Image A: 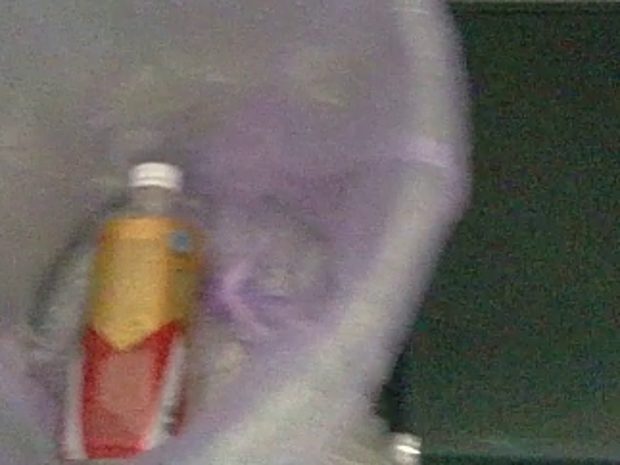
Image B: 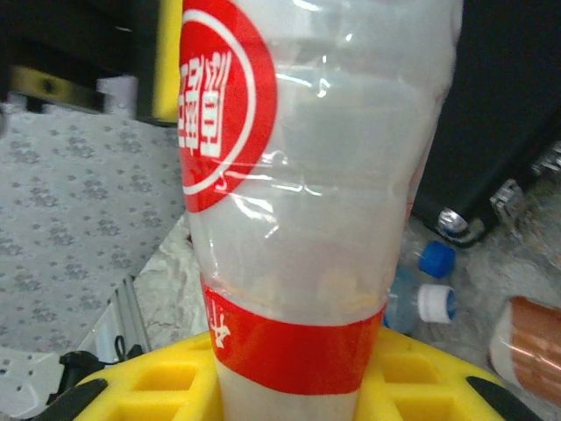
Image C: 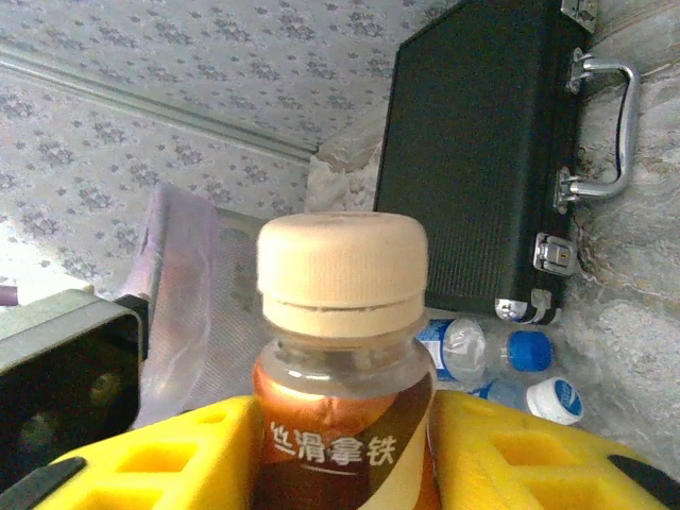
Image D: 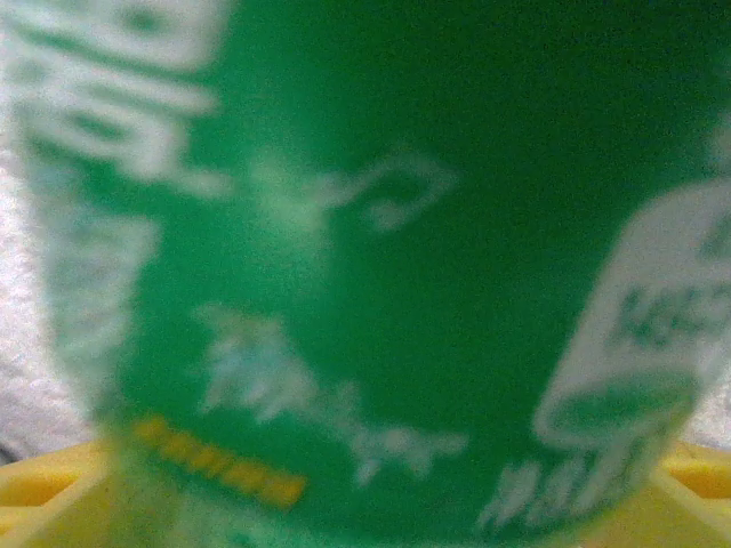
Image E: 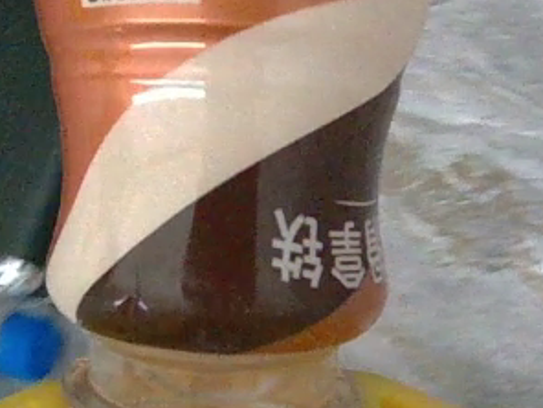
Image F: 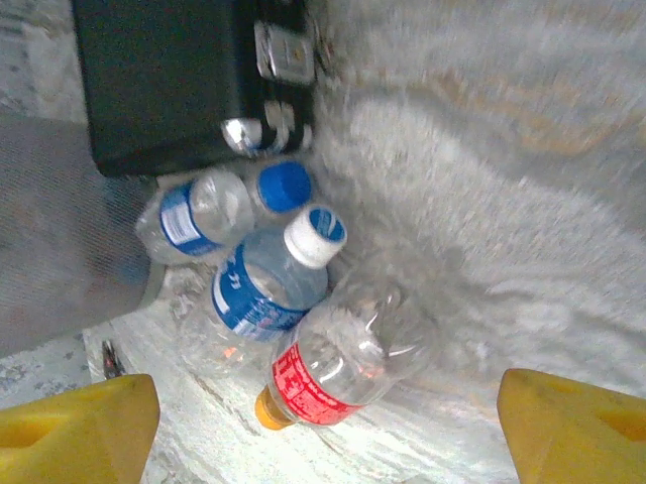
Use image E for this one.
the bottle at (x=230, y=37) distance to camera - 6.2 centimetres
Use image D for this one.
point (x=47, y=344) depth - 10.7 centimetres
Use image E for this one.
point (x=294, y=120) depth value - 6.5 centimetres
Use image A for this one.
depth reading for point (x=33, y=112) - 39.3 centimetres
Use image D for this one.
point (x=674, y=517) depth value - 6.1 centimetres
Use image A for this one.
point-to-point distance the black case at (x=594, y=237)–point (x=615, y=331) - 5.4 centimetres
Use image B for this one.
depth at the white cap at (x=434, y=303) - 27.2 centimetres
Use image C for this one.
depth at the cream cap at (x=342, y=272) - 6.9 centimetres
